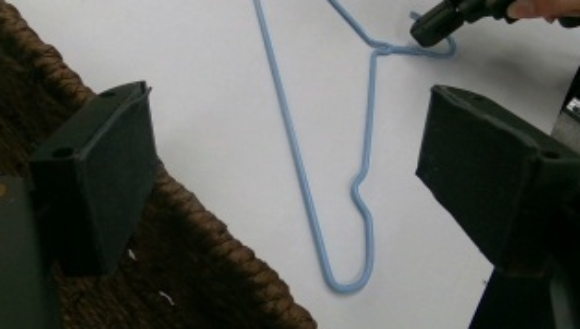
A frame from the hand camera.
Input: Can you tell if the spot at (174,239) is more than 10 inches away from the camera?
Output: no
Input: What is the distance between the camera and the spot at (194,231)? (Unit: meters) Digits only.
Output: 0.108
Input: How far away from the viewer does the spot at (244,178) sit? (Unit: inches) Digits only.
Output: 10.0
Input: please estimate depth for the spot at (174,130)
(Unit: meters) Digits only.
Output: 0.256
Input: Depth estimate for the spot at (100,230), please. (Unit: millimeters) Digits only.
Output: 77
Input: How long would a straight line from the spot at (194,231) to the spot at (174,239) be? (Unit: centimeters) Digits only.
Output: 1.9
